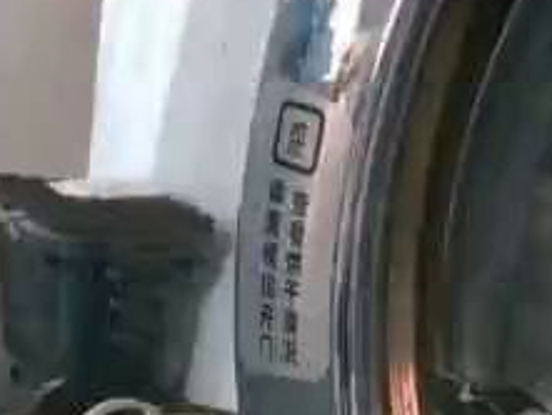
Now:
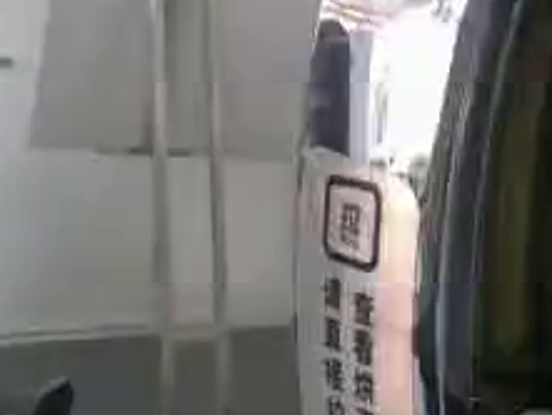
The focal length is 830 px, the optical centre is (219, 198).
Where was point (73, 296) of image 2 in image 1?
out of view
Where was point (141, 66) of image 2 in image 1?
out of view
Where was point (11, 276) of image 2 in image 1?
out of view
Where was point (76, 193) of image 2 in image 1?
out of view
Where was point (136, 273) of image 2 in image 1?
out of view
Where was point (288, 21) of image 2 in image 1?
out of view
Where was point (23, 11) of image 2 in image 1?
out of view
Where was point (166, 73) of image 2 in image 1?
out of view
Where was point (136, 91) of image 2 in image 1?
out of view
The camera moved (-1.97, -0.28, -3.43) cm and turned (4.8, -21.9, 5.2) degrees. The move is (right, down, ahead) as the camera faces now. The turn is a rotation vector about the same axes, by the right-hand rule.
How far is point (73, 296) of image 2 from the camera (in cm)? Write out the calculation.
Same point in image 1: out of view, so can't triangulate
Depth by eye ≈ 334.1 cm
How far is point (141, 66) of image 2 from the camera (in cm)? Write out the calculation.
Same point in image 1: out of view, so can't triangulate
Depth by eye ≈ 143.4 cm
